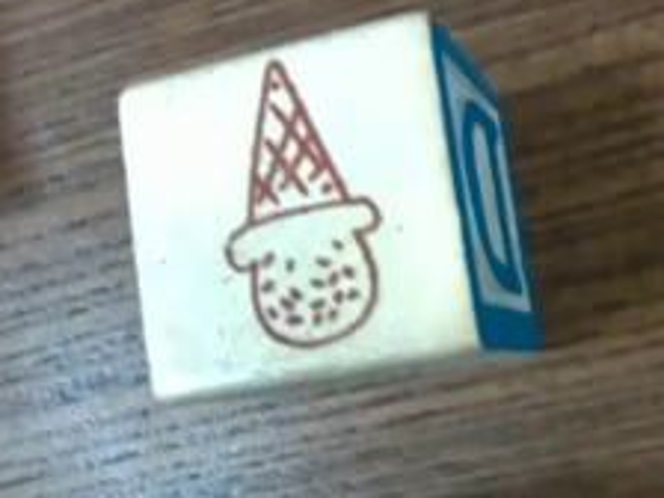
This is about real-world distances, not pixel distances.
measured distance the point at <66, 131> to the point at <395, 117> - 64 millimeters.
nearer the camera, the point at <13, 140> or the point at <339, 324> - The point at <339, 324>.
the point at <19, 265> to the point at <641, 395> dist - 81 millimeters.
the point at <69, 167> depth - 131 millimeters.
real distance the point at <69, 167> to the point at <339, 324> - 62 millimeters.
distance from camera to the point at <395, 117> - 82 millimeters.
